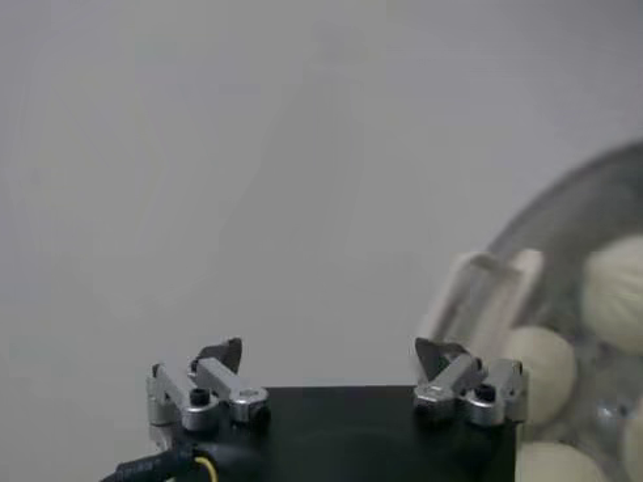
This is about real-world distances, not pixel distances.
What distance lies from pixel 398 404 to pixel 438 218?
0.47m

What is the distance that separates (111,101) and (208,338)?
341 millimetres

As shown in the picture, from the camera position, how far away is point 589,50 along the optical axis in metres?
0.67

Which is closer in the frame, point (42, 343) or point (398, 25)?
point (42, 343)

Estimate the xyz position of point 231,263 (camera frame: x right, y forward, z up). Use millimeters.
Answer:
(-120, 566, -30)

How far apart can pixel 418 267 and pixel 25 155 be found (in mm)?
543

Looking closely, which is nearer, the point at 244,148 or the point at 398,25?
the point at 244,148

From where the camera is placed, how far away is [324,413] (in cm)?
15.9

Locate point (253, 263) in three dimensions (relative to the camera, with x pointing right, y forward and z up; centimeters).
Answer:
(-9.1, 57.0, -3.1)

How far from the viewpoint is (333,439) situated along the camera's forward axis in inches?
5.62

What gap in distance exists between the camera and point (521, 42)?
0.65 m

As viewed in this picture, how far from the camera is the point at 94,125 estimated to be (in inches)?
22.01

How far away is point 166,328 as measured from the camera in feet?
1.80

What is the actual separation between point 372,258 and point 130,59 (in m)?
0.43

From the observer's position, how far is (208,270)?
1.843ft

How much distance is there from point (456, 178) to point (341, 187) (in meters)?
0.17

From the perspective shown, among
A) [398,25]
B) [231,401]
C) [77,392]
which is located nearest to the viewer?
[231,401]

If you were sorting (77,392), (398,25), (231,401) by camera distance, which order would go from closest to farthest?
(231,401)
(77,392)
(398,25)

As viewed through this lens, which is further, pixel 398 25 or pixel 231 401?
pixel 398 25

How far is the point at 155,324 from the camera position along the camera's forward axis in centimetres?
54.6

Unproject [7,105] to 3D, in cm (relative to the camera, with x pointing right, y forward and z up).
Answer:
(-41.3, 54.6, 17.8)

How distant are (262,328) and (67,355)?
24.9 cm

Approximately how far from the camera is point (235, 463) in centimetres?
12.9
